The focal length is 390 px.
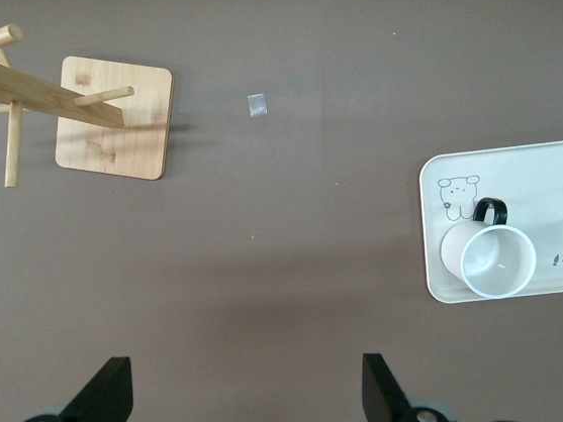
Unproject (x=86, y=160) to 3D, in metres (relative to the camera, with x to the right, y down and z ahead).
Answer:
(-0.286, -0.075, 0.566)

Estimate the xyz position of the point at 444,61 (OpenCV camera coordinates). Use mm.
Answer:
(228, -210, 552)

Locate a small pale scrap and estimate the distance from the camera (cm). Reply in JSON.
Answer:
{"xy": [257, 106], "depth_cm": 56.4}

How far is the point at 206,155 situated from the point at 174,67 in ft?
0.441

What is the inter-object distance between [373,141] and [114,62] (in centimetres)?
39.0

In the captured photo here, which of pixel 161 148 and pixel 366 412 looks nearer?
pixel 366 412

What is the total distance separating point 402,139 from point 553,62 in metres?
0.230

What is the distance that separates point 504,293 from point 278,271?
303mm

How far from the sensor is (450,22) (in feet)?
1.793

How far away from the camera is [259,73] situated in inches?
22.00

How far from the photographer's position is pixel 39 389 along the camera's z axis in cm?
61.5

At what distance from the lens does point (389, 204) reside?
1.882ft

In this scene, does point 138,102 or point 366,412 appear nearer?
point 366,412

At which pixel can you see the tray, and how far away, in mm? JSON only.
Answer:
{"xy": [544, 177], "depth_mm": 564}

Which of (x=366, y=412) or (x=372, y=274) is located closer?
(x=366, y=412)

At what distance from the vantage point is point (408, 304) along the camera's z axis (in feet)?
1.928

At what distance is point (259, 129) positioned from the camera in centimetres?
56.7

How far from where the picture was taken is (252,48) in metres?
0.556

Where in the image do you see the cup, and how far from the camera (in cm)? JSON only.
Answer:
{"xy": [498, 262], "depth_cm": 57.4}

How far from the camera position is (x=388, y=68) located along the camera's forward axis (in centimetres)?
55.5
